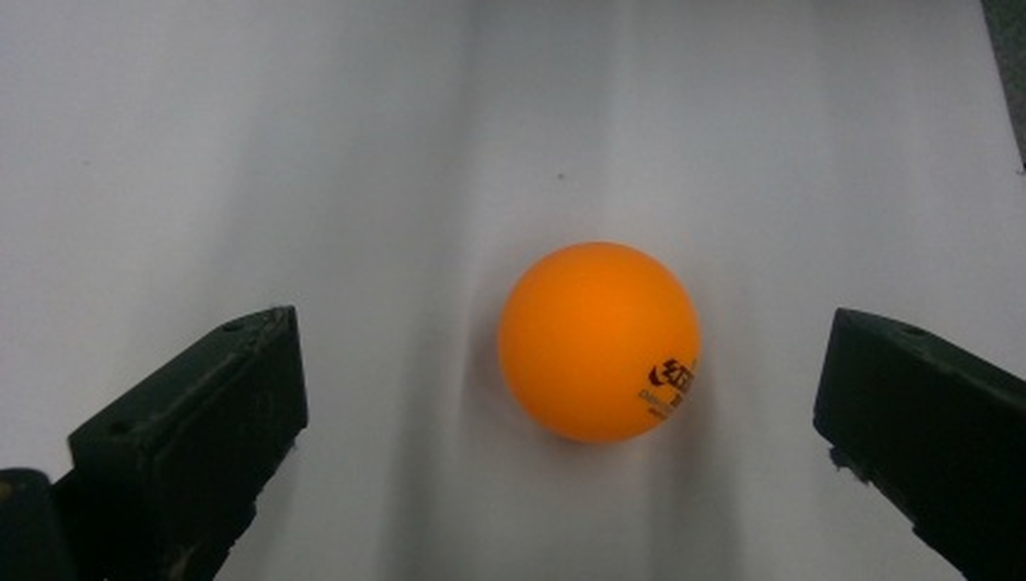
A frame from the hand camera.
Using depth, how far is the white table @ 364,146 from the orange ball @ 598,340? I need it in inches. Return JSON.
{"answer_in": 3.7}
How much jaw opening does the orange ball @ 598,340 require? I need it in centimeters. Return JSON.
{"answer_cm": 3.7}
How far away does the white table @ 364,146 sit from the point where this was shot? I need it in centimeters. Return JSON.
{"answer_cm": 14.9}
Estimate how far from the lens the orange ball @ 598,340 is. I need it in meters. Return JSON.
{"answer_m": 0.093}
